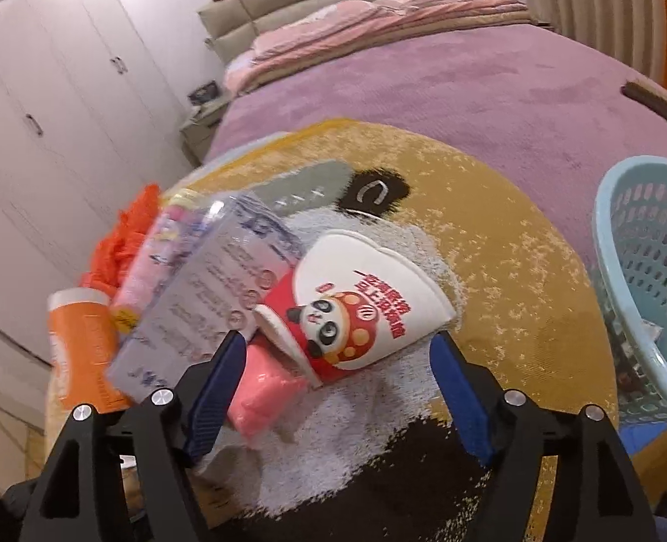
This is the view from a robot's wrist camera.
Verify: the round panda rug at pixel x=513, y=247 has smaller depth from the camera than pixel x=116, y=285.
Yes
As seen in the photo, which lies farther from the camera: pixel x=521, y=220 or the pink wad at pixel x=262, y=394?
pixel x=521, y=220
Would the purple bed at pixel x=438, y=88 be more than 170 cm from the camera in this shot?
No
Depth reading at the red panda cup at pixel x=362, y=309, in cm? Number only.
13.2
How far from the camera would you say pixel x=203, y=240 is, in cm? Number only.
14.7
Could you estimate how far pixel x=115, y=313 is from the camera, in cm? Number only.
18.2
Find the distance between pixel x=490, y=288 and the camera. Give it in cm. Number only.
14.5
